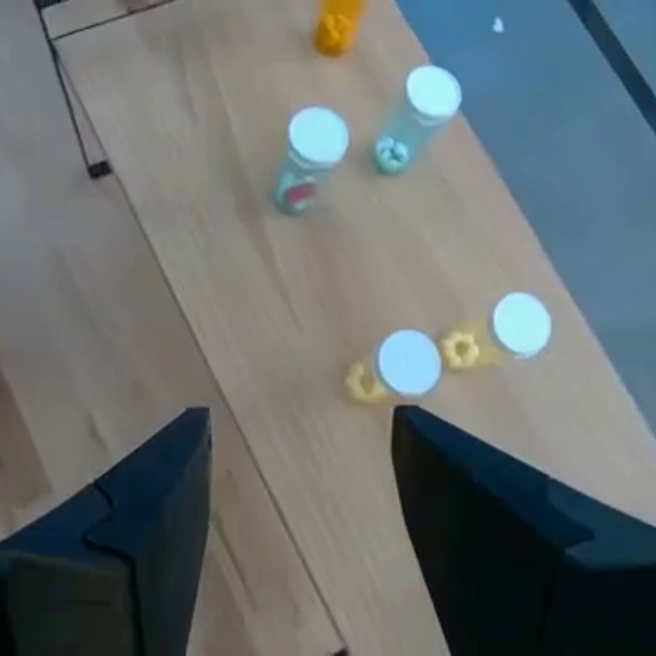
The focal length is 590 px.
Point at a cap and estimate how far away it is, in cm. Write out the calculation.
Pixel: (409, 352)
Edge pixels: (408, 330), (408, 394)
Size in pixels = 394 - 330 = 64 px
True size ≈ 2.6 cm
Depth = focal length × true size / size in pixels = 590 × 2.6 / 64 = 24.0 cm
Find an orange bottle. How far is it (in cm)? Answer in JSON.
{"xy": [330, 35], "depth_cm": 32.3}
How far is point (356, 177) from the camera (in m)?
0.317
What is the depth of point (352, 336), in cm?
29.9
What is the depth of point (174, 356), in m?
0.430
